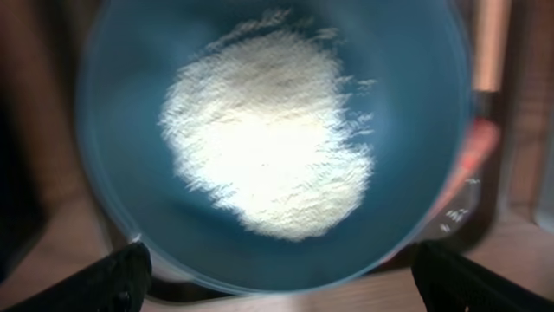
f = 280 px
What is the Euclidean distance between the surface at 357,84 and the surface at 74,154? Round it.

About 8 inches, straight-line.

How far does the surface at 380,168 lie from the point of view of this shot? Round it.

Close to 8 inches.

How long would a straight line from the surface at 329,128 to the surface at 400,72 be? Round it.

That's roughly 2 inches.

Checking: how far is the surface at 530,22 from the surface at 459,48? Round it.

Looks like 4 inches.

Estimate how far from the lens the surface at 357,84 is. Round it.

Looks like 7 inches.

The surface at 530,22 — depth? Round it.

Depth: 7 inches.

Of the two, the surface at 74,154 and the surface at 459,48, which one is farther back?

The surface at 74,154 is further away.

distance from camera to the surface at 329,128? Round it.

Close to 8 inches.

